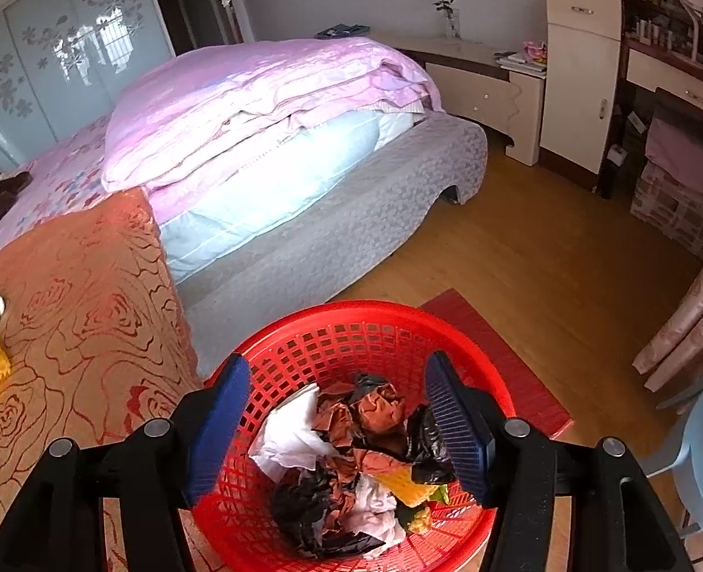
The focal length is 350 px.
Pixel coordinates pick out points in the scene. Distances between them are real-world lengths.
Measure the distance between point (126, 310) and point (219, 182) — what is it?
53.0 centimetres

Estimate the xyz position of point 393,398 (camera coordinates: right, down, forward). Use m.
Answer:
(0.031, 0.082, 0.249)

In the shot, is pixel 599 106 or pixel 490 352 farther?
pixel 599 106

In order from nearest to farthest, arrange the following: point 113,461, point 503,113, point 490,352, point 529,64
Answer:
1. point 113,461
2. point 490,352
3. point 529,64
4. point 503,113

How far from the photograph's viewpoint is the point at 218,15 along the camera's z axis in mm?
2721

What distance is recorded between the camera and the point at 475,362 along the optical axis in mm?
210

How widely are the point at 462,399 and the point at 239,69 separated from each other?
38.82 inches

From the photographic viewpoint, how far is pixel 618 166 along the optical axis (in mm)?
967

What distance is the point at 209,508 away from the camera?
17.2cm

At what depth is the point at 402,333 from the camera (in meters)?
0.254

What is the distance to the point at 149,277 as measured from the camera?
315 millimetres

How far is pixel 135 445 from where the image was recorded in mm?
64

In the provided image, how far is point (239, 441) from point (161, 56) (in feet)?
12.391

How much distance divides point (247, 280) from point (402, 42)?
1.623 meters

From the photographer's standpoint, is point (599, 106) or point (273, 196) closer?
point (273, 196)

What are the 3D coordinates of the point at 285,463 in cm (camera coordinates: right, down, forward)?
(-4.9, 13.5, 24.0)

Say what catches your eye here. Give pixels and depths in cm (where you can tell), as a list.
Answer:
- red mesh basket (283, 349)
- red mat (501, 355): 40.0 cm
- folded pink duvet (255, 91): 67.6 cm
- dresser (580, 79): 86.0 cm

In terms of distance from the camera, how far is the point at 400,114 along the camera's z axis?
0.922m
